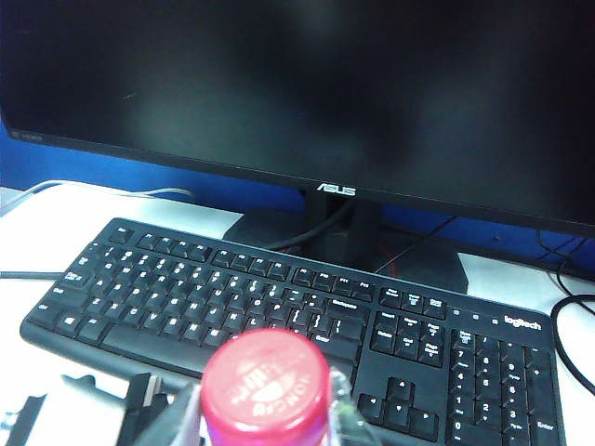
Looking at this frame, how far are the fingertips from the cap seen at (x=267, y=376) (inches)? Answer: 0.1
